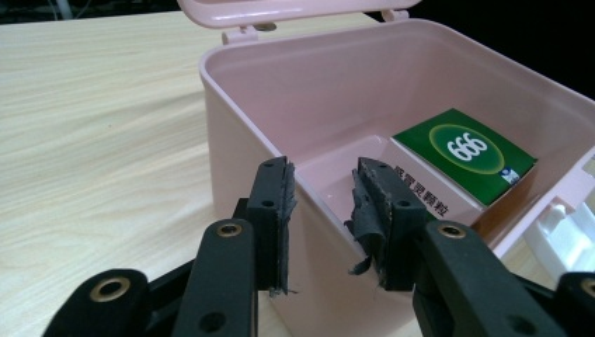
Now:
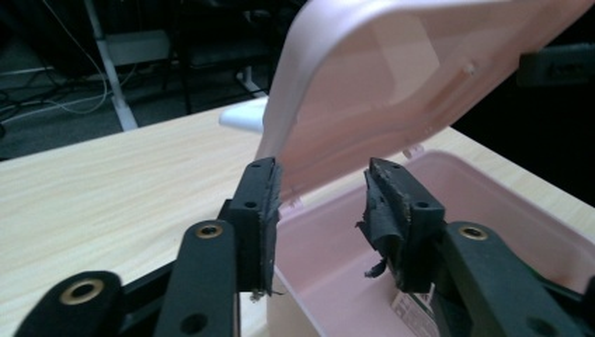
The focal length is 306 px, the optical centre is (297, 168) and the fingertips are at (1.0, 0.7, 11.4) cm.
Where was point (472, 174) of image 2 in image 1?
[460, 44]
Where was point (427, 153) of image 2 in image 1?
[410, 22]
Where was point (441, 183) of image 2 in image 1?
[423, 63]
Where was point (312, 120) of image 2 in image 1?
out of view
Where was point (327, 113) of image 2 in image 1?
out of view
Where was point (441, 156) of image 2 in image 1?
[425, 27]
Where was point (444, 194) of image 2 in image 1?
[426, 75]
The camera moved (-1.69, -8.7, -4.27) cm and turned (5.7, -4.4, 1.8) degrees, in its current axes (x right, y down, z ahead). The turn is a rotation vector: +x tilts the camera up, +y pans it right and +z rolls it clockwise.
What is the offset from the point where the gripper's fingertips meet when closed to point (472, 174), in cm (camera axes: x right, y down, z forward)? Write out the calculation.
In image 1: (460, 44)
Lens distortion: small
Corrected for the turn = (460, 44) rotated by (-5.7, 4.4, -1.8) degrees = (481, 68)
Shift in y = 68 - 174 = -106 px
Pixels from centre = 68 - 168 = -100 px
Depth = (focal length · move down - pixels from centre · move ahead) / shift = (306 · (-8.7) - (-100) · (-4.27)) / (-106) = (-2662.2 - 427) / (-106) = -3089.2 / (-106) = 29.1 cm
Right of the camera = (x - centre x) · depth / focal length = (472 - 297) · 29.1 / 306 = 16.6 cm
Down from the camera = (y - centre y) · depth / focal length = (174 - 168) · 29.1 / 306 = 0.6 cm
Offset = (right, down, depth) - fingertips = (16.6, 0.6, 29.1) - (1.0, 0.7, 11.4) = (15.6, -0.1, 17.7) cm
If I closed now, would that point be between the fingertips? no
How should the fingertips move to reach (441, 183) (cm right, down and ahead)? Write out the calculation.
In image 1: (423, 63)
Lens distortion: small
Corrected for the turn = (423, 63) rotated by (-5.7, 4.4, -1.8) degrees = (444, 89)
Shift in y = 89 - 183 = -94 px
Pixels from centre = 89 - 168 = -79 px
Depth = (focal length · move down - pixels from centre · move ahead) / shift = (306 · (-8.7) - (-79) · (-4.27)) / (-94) = (-2662.2 - 337.33) / (-94) = -2999.53 / (-94) = 31.9 cm
Right of the camera = (x - centre x) · depth / focal length = (441 - 297) · 31.9 / 306 = 15.0 cm
Down from the camera = (y - centre y) · depth / focal length = (183 - 168) · 31.9 / 306 = 1.6 cm
Offset = (right, down, depth) - fingertips = (15.0, 1.6, 31.9) - (1.0, 0.7, 11.4) = (14.0, 0.9, 20.5) cm
If I closed now, would that point be between the fingertips? no
